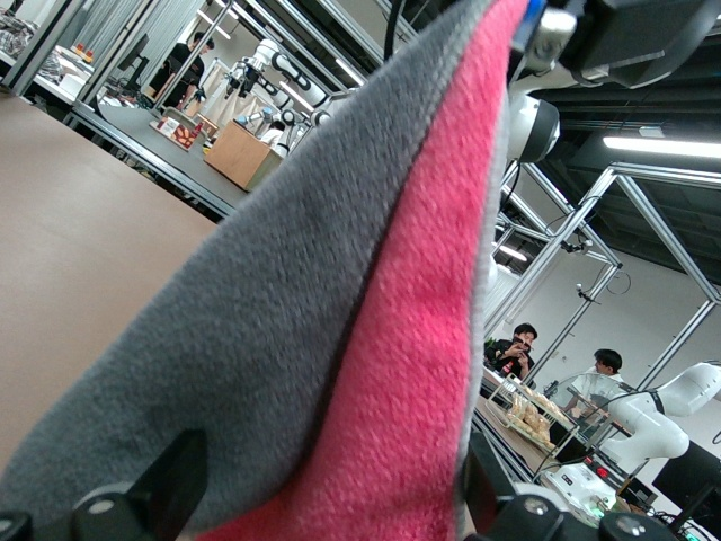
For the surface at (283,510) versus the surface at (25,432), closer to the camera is the surface at (283,510).
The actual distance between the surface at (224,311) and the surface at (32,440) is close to 2.9 inches.
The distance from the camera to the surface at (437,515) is 5.3 inches.
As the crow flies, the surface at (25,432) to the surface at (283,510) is 12.0 inches.
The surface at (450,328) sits 5.0 inches from the camera.
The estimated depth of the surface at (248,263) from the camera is 5.0 inches.
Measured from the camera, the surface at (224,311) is 5.1 inches away.
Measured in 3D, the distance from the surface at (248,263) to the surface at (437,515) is 3.8 inches.
